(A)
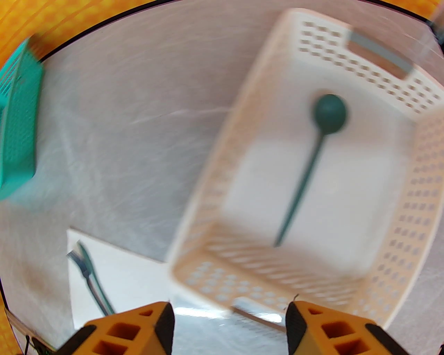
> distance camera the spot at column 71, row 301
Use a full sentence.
The distance between the lens and the spot at column 71, row 301 is 0.299 metres.
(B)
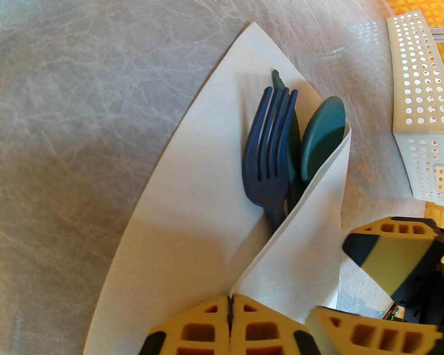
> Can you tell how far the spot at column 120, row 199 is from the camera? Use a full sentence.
The distance from the camera to the spot at column 120, row 199 is 0.068 metres.
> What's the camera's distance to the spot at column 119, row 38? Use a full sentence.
Looking through the camera, the spot at column 119, row 38 is about 0.060 metres away.
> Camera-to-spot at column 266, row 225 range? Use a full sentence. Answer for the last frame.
Measured from the camera, the spot at column 266, row 225 is 0.102 metres away.
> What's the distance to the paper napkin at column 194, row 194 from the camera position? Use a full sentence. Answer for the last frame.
The depth at the paper napkin at column 194, row 194 is 0.082 metres.
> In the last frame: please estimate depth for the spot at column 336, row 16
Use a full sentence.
The distance from the camera to the spot at column 336, row 16 is 0.131 metres.
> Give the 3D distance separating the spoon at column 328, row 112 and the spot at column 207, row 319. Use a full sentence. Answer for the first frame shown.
The real-world distance between the spoon at column 328, row 112 and the spot at column 207, row 319 is approximately 0.280 metres.
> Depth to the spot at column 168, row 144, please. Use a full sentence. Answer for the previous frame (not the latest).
The z-distance from the camera to the spot at column 168, row 144 is 0.274 metres.
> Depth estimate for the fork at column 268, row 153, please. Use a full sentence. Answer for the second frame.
The fork at column 268, row 153 lies at roughly 0.089 metres from the camera.
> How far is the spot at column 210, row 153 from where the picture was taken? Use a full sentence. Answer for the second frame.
The spot at column 210, row 153 sits 0.084 metres from the camera.
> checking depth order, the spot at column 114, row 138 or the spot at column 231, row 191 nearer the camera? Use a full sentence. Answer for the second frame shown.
For the spot at column 114, row 138 versus the spot at column 231, row 191, closer to the camera is the spot at column 114, row 138.
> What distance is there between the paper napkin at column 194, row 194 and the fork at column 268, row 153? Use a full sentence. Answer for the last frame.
The straight-line distance between the paper napkin at column 194, row 194 and the fork at column 268, row 153 is 0.033 metres.
